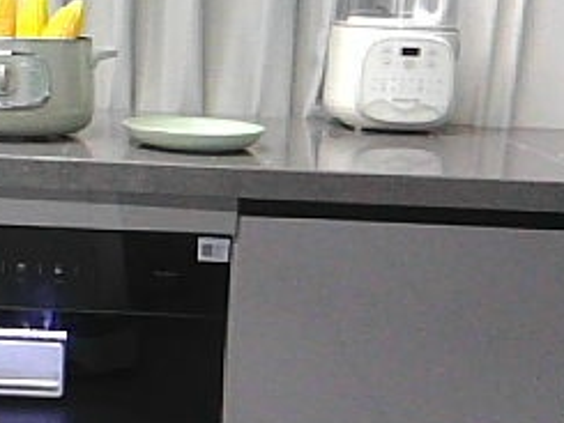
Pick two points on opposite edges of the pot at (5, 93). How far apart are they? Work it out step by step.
Real size ≈ 12.8 cm
Opposite edges: (4, 137), (7, 38)
Apparent size = √((7 − 4)² + (137 − 38)²) = 99 px
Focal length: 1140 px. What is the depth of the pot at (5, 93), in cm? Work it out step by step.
Distance from the camera = focal length × real size / apparent size = 1140 × 12.8 / 99 = 147.4 cm
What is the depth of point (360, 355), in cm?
150.5
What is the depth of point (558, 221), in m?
1.46
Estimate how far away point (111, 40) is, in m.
2.00
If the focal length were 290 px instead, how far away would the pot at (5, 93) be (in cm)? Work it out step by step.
Distance from the camera = focal length × real size / apparent size = 290 × 12.8 / 99 = 37.5 cm
